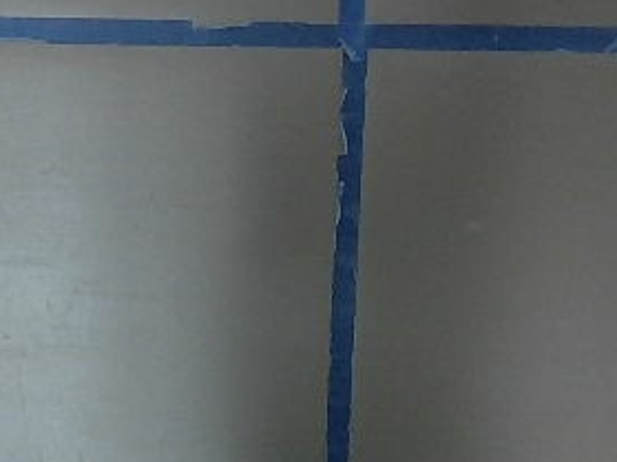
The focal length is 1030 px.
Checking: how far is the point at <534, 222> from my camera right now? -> 42.8 centimetres.
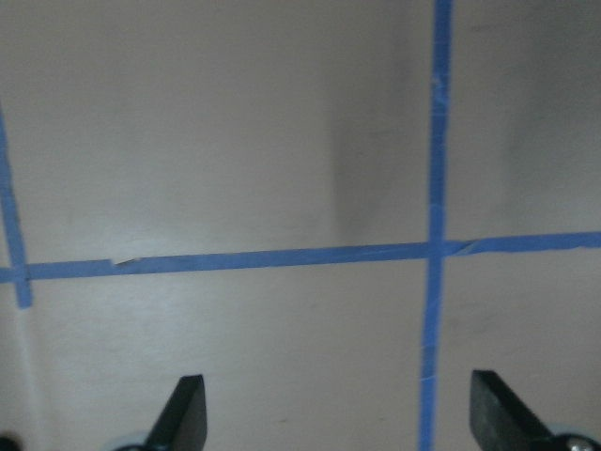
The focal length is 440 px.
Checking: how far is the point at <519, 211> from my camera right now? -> 27.0 centimetres.
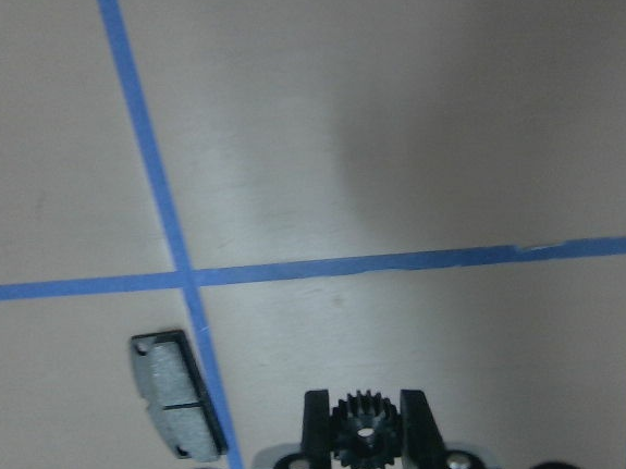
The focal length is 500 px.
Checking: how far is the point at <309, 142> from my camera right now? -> 25.0 centimetres.
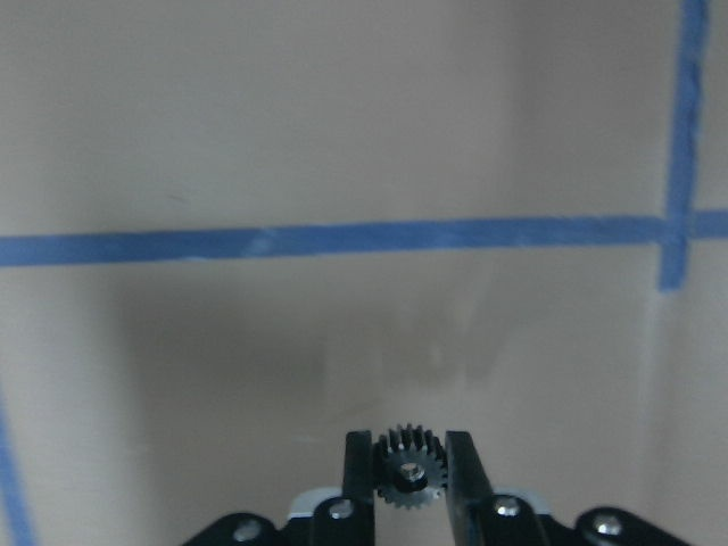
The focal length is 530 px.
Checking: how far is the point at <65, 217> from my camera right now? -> 17.0 centimetres.
